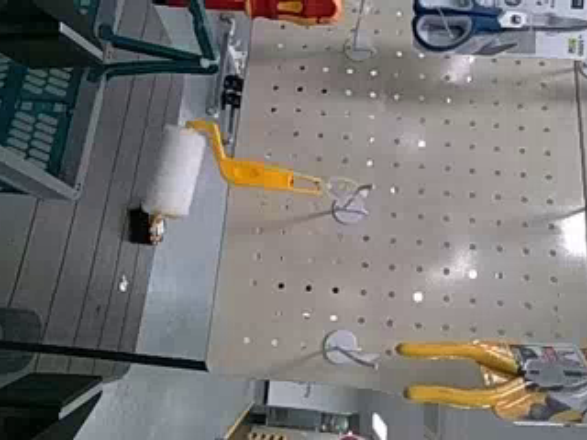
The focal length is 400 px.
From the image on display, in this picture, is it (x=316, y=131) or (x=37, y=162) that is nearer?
(x=37, y=162)

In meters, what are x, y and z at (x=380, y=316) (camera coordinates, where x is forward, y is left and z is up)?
(0.408, -0.090, -0.100)

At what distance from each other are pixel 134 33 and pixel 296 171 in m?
0.529

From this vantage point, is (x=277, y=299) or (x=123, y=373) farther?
(x=123, y=373)

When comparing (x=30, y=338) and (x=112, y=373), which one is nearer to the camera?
(x=30, y=338)

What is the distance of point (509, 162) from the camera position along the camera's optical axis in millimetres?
443

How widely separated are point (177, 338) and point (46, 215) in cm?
84.5

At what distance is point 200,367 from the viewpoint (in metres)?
0.405

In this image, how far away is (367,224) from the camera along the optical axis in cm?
43.1

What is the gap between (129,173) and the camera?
2.565 feet

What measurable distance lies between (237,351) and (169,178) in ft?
0.610

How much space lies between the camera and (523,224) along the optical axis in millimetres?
426

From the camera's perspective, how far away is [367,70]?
47.6 cm

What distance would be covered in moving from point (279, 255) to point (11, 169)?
0.245 m

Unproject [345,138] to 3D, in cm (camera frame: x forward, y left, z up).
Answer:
(45.6, -6.0, 9.4)

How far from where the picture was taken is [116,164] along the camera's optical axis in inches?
28.83

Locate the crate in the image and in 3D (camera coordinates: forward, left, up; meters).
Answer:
[21,110], at (0.376, 0.256, 0.103)

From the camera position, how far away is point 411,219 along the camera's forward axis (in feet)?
1.414
